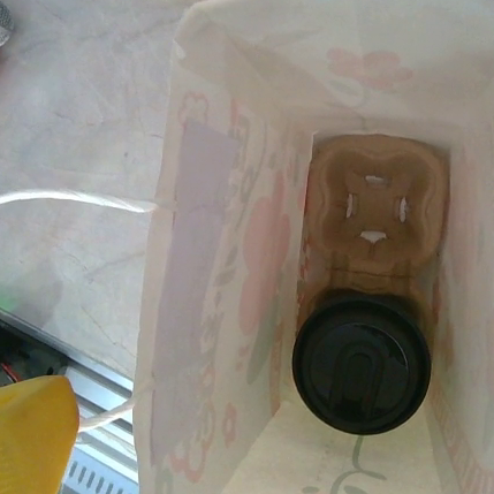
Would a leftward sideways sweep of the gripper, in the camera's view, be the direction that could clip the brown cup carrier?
no
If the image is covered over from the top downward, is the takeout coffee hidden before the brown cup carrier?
no
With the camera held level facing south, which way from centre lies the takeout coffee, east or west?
west
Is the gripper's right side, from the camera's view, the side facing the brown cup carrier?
yes
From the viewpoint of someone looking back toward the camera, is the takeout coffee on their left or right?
left
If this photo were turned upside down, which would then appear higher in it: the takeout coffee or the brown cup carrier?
the takeout coffee
